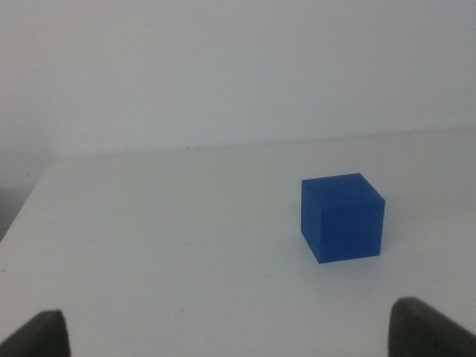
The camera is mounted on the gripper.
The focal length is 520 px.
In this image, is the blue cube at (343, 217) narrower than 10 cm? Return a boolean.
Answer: true
